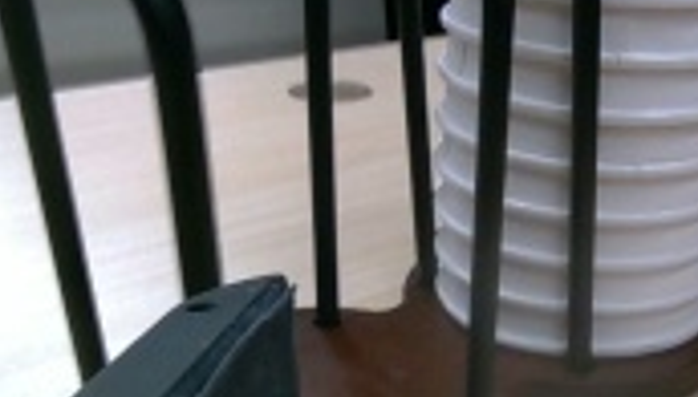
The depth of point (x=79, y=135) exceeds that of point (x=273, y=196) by 8 cm.
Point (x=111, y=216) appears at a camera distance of 37 cm.
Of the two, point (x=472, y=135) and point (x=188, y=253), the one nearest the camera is point (x=188, y=253).
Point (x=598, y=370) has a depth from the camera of 23 cm.
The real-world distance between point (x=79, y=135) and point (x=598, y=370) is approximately 31 cm.
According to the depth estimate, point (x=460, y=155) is 24 cm from the camera.
